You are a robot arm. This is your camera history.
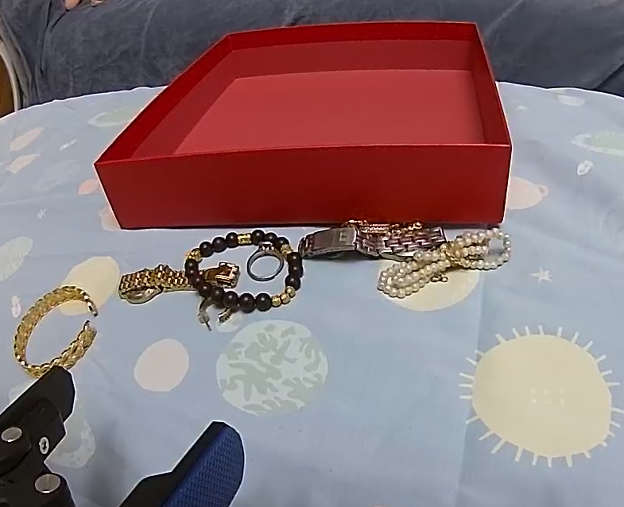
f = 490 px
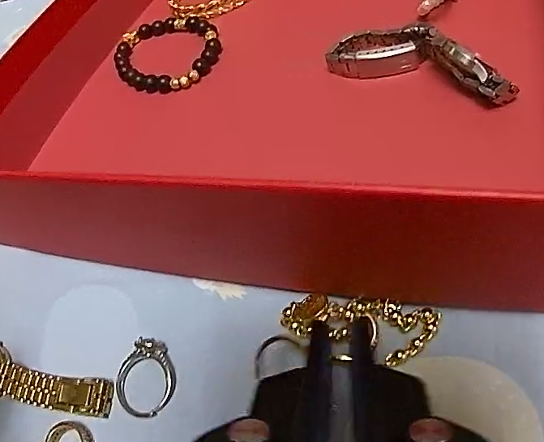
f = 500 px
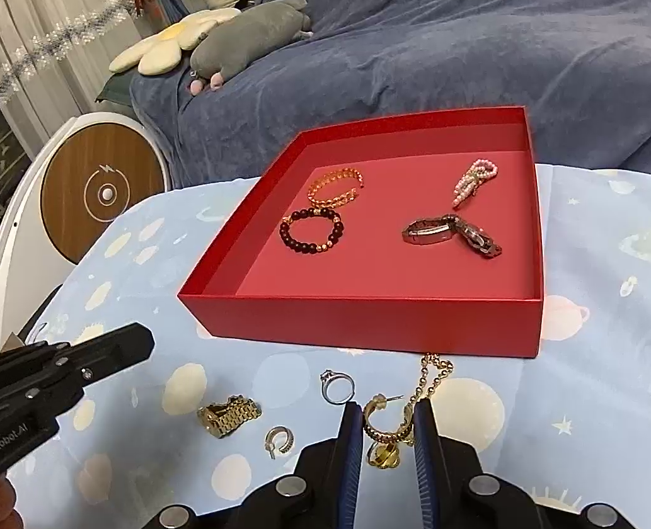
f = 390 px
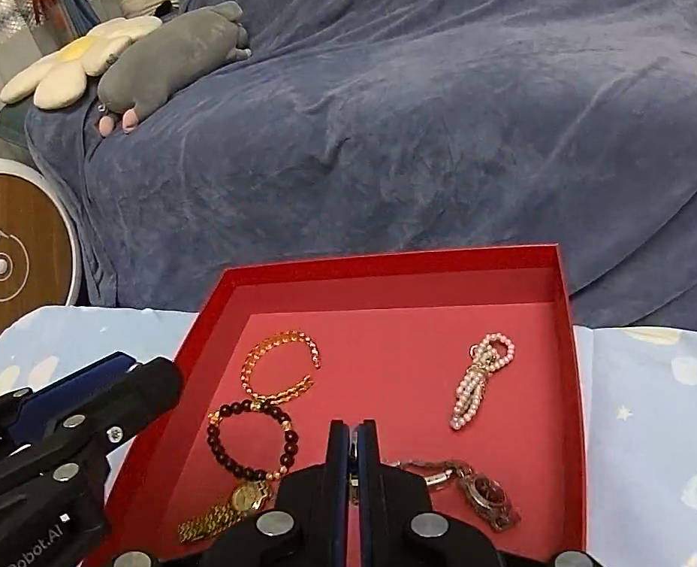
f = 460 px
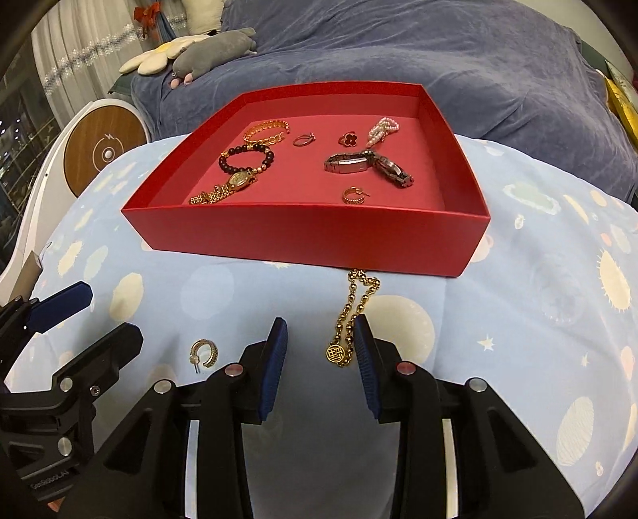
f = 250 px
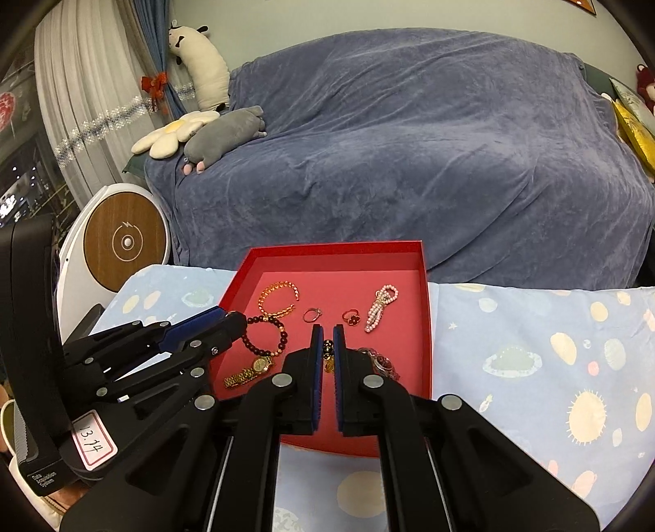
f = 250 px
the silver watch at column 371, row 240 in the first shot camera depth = 25.7 centimeters.
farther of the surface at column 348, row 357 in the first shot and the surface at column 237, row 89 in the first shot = The surface at column 237, row 89 in the first shot.
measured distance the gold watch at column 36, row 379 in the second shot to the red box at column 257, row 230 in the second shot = 10.1 centimeters.
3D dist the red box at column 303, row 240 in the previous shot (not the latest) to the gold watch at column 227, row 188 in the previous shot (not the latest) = 12.0 centimeters.
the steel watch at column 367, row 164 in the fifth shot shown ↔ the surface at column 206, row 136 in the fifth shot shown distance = 17.9 centimeters.
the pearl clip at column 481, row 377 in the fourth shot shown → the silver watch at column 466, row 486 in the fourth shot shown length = 6.7 centimeters.
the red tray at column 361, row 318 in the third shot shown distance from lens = 21.5 centimeters.
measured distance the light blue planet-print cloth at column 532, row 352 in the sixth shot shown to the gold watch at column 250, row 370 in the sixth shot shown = 32.2 centimeters.
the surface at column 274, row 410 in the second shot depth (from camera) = 8.8 centimeters.
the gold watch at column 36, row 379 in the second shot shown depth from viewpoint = 15.5 centimeters.
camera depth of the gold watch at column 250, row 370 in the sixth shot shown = 26.4 centimeters.
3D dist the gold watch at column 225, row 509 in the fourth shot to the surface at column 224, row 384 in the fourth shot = 10.2 centimeters.
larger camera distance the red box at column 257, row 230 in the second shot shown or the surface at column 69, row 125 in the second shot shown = The surface at column 69, row 125 in the second shot shown.
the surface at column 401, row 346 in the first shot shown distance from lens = 21.2 centimeters.
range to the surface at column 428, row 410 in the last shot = 6.7 centimeters.
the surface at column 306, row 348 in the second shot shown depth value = 13.8 centimeters.
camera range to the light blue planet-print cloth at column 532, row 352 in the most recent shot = 19.5 centimeters.
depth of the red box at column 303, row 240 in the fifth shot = 13.2 centimeters.
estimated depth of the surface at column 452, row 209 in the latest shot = 63.3 centimeters.
